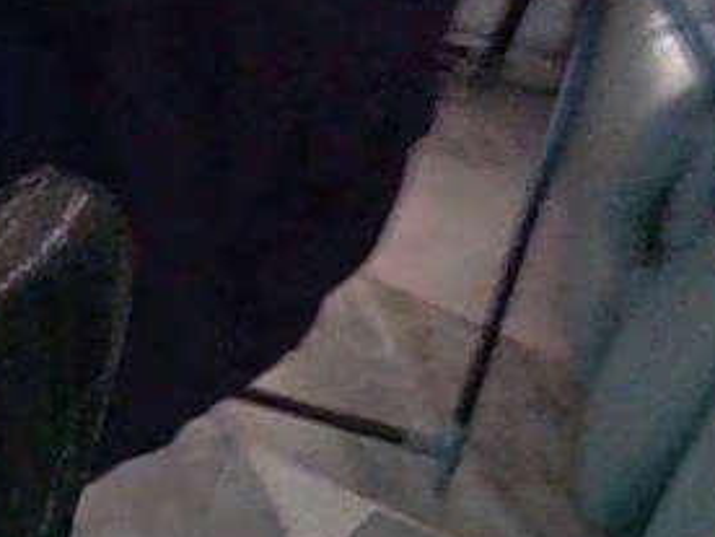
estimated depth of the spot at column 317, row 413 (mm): 957
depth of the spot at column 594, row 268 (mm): 997
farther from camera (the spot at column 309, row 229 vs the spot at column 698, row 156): spot at column 698, row 156
